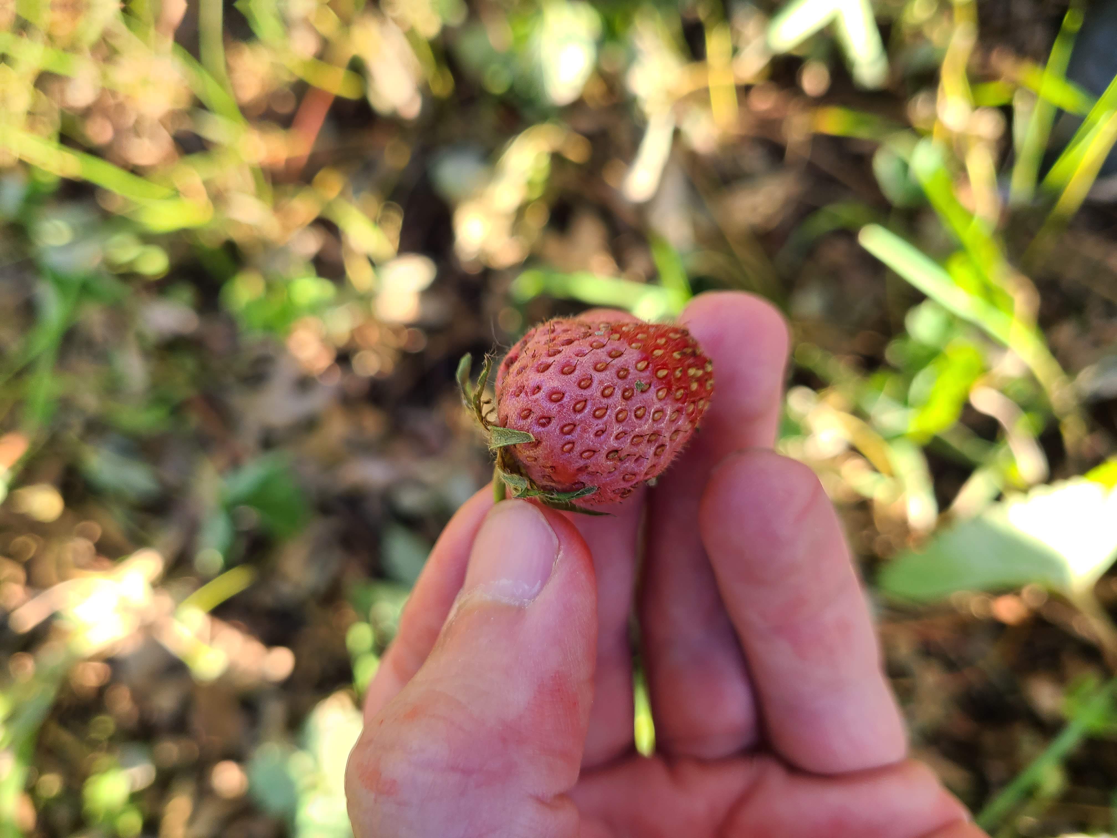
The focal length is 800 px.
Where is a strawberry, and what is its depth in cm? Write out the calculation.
Pixel: (597, 408)
Edges: (498, 452), (708, 359)
Apparent span = √((708 − 498)² + (452 − 359)²) = 230 px
True span ≈ 2.6 cm
Depth = focal length × true span ÷ apparent span = 800 × 2.6 ÷ 230 = 9.0 cm
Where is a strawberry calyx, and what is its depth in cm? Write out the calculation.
Pixel: (507, 439)
Edges: (458, 362), (563, 511)
Apparent span = √((563 − 458)² + (511 − 362)²) = 182 px
True span ≈ 2.1 cm
Depth = focal length × true span ÷ apparent span = 800 × 2.1 ÷ 182 = 9.2 cm
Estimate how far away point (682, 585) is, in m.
0.117
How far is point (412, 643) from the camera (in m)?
0.105
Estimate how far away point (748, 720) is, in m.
0.116
